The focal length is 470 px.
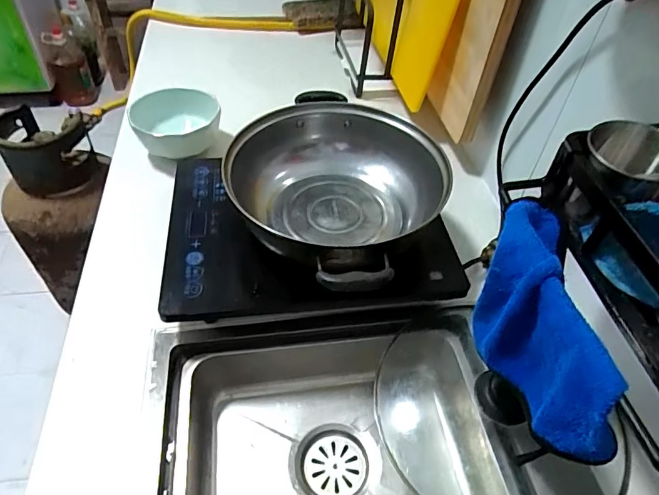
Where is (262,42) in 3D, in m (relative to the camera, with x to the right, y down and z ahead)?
(-0.164, -0.501, 1.143)

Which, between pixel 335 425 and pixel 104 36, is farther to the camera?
pixel 104 36

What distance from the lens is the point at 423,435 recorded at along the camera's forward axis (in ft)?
1.945

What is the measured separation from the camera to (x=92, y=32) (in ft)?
7.353

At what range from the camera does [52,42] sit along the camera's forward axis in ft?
6.689

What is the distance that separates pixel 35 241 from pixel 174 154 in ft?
2.004

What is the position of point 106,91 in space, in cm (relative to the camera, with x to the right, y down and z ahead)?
(-116.8, -81.6, 244.4)

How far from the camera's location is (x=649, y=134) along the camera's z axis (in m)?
0.374

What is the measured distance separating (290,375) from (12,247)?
1.496 m

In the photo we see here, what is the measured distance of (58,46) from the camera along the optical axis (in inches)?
81.43

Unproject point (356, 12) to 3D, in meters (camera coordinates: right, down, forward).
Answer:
(0.063, -0.551, 1.097)

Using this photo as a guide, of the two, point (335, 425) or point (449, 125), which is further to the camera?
point (449, 125)

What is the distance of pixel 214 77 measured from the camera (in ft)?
4.165

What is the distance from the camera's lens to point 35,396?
1320 mm

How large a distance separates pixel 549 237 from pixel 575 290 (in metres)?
0.191

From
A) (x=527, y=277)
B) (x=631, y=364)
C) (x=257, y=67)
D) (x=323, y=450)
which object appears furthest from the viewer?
(x=257, y=67)

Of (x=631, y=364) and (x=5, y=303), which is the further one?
(x=5, y=303)

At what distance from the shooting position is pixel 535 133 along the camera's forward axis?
2.170 feet

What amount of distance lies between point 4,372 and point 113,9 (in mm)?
1575

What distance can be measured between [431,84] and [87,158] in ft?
2.905

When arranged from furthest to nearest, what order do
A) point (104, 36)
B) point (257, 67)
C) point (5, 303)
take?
point (104, 36) → point (5, 303) → point (257, 67)

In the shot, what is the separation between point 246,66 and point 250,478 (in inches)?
40.32

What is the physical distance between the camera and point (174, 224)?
60.9 cm
